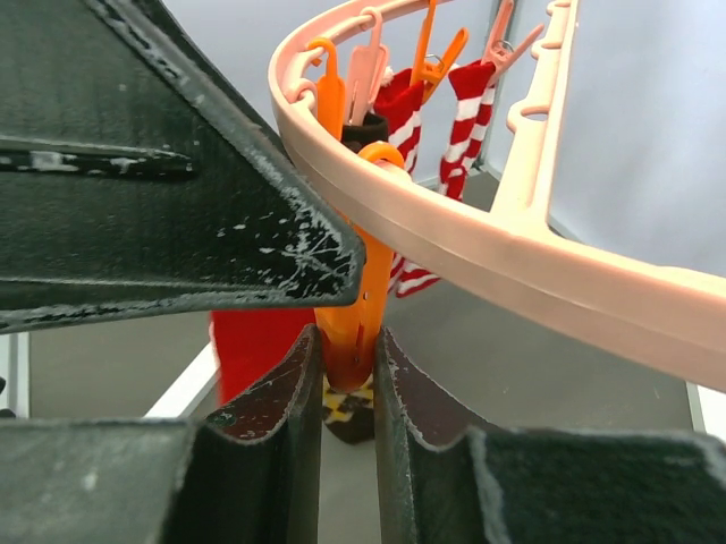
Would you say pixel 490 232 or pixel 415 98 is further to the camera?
pixel 415 98

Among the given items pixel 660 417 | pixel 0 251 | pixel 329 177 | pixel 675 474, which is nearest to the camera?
pixel 675 474

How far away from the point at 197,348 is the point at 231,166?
1.601 feet

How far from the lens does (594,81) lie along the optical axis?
572 millimetres

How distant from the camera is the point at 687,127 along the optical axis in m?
0.490

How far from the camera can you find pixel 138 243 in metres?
0.070

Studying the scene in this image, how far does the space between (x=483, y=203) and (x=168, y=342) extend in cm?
50.8

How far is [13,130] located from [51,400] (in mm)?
522

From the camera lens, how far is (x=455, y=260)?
0.270ft

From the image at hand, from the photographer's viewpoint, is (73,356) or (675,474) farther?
(73,356)

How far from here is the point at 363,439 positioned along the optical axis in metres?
0.441

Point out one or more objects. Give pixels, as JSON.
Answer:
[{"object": "orange clip", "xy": [354, 306]}, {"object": "red sock", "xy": [255, 346]}]

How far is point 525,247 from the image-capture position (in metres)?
0.073

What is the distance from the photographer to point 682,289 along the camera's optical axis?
6.3 cm

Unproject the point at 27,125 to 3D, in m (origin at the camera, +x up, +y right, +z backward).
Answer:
(0.021, -0.046, -0.060)

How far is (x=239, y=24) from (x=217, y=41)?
32 millimetres

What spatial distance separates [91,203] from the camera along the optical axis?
66 millimetres

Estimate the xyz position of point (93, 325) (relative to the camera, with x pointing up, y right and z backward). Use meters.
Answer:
(-0.061, -0.329, -0.538)
